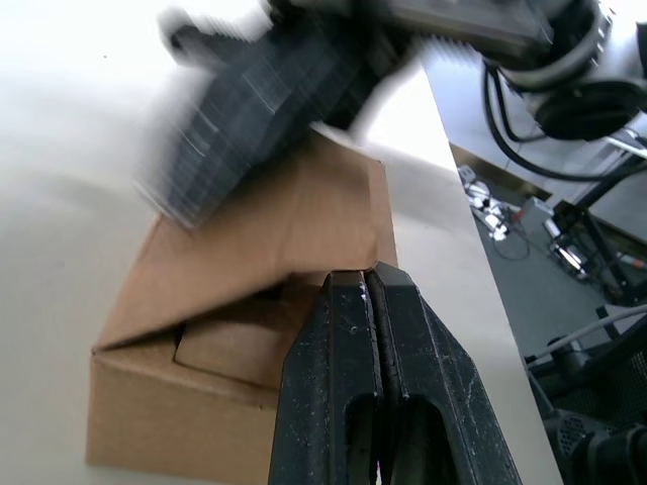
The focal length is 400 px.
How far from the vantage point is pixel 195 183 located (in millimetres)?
93

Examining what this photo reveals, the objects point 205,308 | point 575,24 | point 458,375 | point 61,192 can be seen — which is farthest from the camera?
point 575,24

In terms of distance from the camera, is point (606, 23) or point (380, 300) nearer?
point (380, 300)

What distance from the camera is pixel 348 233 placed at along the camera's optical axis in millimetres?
101

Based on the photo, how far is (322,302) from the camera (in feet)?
0.263

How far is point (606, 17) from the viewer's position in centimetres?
23.1

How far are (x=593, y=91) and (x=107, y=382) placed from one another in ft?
0.984

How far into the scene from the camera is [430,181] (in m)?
0.311

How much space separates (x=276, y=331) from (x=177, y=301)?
2.3cm

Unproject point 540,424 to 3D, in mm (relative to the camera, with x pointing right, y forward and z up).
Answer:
(109, 198, -93)

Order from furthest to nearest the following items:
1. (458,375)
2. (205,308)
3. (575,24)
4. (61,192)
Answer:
(575,24), (61,192), (205,308), (458,375)

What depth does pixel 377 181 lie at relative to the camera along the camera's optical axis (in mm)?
140

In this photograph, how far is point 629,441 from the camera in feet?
0.761

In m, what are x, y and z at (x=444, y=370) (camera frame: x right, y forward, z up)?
(0.019, 0.062, -0.020)

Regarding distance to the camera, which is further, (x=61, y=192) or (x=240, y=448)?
(x=61, y=192)

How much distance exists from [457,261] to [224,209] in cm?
18.8

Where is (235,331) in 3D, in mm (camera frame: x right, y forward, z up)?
(-20, 89, -20)

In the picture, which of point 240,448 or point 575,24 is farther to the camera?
point 575,24

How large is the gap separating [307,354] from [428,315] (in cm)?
2.2

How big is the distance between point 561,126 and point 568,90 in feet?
0.099

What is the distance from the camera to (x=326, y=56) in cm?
10.6

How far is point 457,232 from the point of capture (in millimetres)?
274

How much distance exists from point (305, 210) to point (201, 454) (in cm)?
6.5
